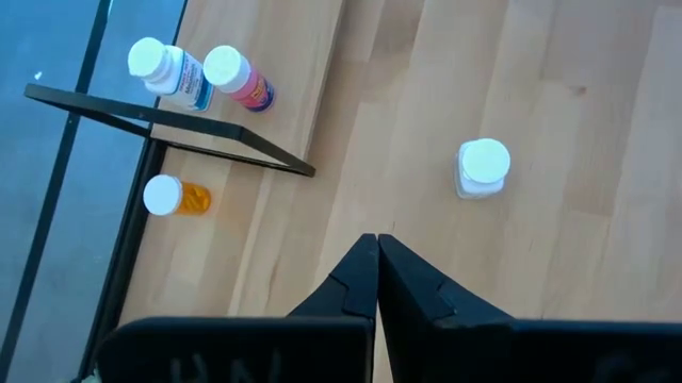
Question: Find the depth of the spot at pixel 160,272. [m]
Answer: ~0.439 metres

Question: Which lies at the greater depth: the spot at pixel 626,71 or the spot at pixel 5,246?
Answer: The spot at pixel 5,246

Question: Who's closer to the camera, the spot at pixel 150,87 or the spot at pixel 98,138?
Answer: The spot at pixel 150,87

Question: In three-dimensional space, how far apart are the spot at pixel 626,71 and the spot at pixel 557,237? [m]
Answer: ~0.188 metres

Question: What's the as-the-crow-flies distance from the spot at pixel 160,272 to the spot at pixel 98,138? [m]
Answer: ~1.332 metres

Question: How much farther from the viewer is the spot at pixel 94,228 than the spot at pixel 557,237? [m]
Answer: ~1.044 metres

